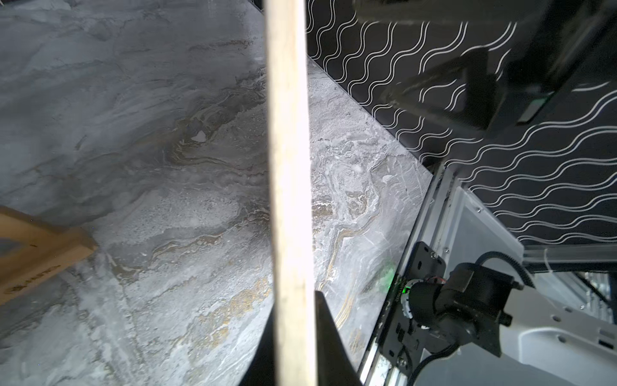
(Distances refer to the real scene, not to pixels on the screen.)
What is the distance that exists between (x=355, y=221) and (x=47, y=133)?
1.497 ft

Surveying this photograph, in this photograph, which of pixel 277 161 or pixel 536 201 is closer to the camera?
pixel 277 161

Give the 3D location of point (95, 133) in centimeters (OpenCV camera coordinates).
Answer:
(-28.5, -6.3, 29.5)

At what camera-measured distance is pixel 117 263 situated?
26.3 centimetres

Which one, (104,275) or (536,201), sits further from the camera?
(536,201)

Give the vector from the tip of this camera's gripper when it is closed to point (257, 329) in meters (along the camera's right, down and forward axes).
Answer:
(-0.062, 0.135, 0.196)

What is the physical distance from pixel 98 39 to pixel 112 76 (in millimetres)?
66

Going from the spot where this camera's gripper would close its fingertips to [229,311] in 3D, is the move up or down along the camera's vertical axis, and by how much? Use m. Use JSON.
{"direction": "down", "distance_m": 0.110}

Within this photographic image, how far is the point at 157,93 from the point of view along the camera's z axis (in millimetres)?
340

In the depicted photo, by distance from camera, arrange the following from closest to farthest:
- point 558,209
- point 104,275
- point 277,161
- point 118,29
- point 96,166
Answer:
point 277,161 < point 104,275 < point 96,166 < point 118,29 < point 558,209

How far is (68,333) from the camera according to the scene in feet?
0.759

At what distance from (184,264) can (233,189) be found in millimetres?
115

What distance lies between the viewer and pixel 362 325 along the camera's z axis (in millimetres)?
340

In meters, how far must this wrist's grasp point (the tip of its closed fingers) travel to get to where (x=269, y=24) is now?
0.096

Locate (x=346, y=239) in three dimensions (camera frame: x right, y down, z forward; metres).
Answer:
(0.074, 0.092, 0.376)

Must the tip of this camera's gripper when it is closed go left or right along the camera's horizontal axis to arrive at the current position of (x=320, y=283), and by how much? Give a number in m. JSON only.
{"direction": "right", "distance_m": 0.025}

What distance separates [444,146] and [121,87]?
613 millimetres

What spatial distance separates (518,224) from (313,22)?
63.5 centimetres

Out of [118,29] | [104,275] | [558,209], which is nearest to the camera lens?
[104,275]

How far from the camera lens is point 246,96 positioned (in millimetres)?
393

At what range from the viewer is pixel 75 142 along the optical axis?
0.933 feet

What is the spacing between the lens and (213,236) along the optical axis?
30.6 cm

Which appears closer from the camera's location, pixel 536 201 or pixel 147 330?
pixel 147 330

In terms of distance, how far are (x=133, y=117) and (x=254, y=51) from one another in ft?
0.798

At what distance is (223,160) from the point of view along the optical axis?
34.3cm

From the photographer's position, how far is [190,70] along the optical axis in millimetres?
371

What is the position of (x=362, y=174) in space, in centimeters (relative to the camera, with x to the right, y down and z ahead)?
(11.4, -1.5, 42.8)
